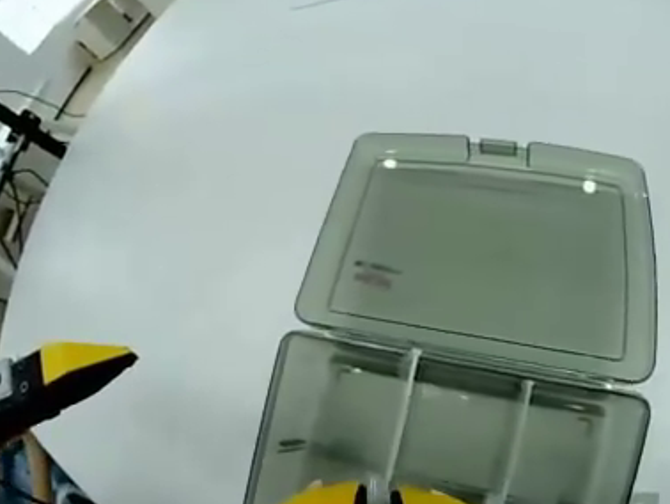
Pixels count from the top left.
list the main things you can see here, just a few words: clear plastic case, white table, yellow and black gripper parts, cables
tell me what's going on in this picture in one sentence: a see-through grey plastic case with compartments sits open on a white table, with yellow and black gripper parts at the left and bottom edges.
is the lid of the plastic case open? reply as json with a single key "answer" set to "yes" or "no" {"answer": "yes"}
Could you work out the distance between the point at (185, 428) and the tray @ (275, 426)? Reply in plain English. Between the point at (185, 428) and the tray @ (275, 426), the distance is 4.3 inches.
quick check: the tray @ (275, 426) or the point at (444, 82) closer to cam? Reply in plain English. Of the tray @ (275, 426) and the point at (444, 82), the one in front from the camera's view is the tray @ (275, 426).
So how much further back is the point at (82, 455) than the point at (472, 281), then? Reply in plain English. The depth offset of the point at (82, 455) relative to the point at (472, 281) is 3.9 inches.
